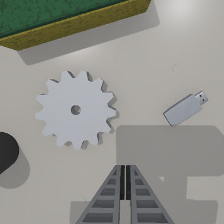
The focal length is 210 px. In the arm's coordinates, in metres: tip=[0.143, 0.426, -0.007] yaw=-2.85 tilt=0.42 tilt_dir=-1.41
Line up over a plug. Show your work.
Plug: pixel (185, 108)
Going straight down, the gripper lands at: (123, 150)
Gap right in the picture ≈ 0.041 m
Gap up in the picture ≈ 0.029 m
Picture right, in the arm's axes = (cos(yaw), sin(yaw)) = (cos(-2.85), sin(-2.85)) = (-0.958, -0.287)
Picture up, in the arm's axes = (-sin(yaw), cos(yaw)) = (0.287, -0.958)
Move = gap right × picture right + gap up × picture up = 0.041 × (-0.958, -0.287) + 0.029 × (0.287, -0.958) = (-0.031, -0.040) m
Goal = tip + move = (0.143, 0.426) + (-0.031, -0.040) = (0.112, 0.386) m
Length of the move = √((-0.031)² + (-0.040)²) = 0.051 m
Lined up to begin with (within 0.02 m)? 0.051 ≥ 0.02, so no
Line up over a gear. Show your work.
Gear: pixel (66, 114)
Going straight down, the gripper lands at: (123, 150)
Gap right in the picture ≈ -0.037 m
Gap up in the picture ≈ 0.027 m
Picture right, in the arm's axes = (cos(yaw), sin(yaw)) = (cos(-2.85), sin(-2.85)) = (-0.958, -0.287)
Picture up, in the arm's axes = (-sin(yaw), cos(yaw)) = (0.287, -0.958)
Move = gap right × picture right + gap up × picture up = -0.037 × (-0.958, -0.287) + 0.027 × (0.287, -0.958) = (0.043, -0.015) m
Goal = tip + move = (0.143, 0.426) + (0.043, -0.015) = (0.186, 0.411) m
Length of the move = √(0.043² + (-0.015)²) = 0.046 m
Lined up to begin with (within 0.02 m)? 0.046 ≥ 0.02, so no
